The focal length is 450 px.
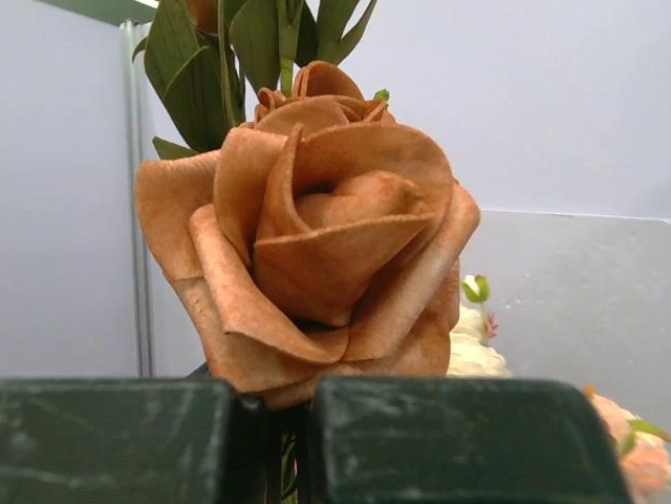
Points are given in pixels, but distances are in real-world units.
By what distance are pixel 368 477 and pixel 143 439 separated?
0.016 m

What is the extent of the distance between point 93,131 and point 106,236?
211mm

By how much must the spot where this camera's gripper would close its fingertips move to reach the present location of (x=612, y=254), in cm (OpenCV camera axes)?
(33.1, -1.4, 39.3)

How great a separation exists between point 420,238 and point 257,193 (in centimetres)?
2.7

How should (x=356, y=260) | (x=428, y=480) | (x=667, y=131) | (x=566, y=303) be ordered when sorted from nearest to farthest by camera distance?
(x=428, y=480) → (x=356, y=260) → (x=667, y=131) → (x=566, y=303)

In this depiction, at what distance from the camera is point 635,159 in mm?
524

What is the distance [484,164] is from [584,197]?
12.2 cm

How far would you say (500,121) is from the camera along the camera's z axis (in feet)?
1.930

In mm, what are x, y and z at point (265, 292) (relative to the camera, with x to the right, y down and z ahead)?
(-12, 7, 74)

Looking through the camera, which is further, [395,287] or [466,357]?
[466,357]

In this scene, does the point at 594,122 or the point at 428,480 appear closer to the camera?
the point at 428,480

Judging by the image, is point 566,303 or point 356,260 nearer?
point 356,260

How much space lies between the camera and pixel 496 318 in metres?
0.612

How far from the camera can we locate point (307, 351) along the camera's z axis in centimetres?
7.0

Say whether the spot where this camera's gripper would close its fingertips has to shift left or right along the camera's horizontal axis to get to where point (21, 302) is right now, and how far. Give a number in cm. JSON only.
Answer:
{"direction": "left", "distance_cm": 55.4}

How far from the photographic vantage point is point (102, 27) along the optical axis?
846 mm

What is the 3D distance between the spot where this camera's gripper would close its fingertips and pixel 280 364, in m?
0.078

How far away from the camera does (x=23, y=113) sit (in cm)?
74.4

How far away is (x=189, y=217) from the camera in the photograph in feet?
0.245

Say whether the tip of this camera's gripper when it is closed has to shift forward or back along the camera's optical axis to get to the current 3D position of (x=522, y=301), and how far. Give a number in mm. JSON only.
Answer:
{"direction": "forward", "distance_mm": 446}

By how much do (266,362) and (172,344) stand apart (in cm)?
98.1

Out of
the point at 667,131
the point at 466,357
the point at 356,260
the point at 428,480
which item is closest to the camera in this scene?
the point at 428,480

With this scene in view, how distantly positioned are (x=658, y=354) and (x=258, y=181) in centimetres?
59.9

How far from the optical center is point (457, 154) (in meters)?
0.620

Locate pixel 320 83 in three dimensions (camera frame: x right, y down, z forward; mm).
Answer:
(-4, -38, 101)

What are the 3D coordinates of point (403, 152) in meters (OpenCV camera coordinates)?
(0.011, -0.016, 0.074)

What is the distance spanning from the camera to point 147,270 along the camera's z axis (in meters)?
0.973
